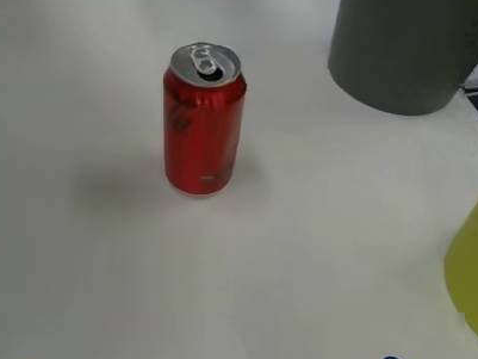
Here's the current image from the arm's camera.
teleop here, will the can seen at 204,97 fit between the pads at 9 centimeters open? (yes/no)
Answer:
Yes.
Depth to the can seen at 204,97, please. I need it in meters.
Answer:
It's roughly 0.345 meters from the lens.
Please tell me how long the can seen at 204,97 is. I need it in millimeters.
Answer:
Around 128 millimeters long.
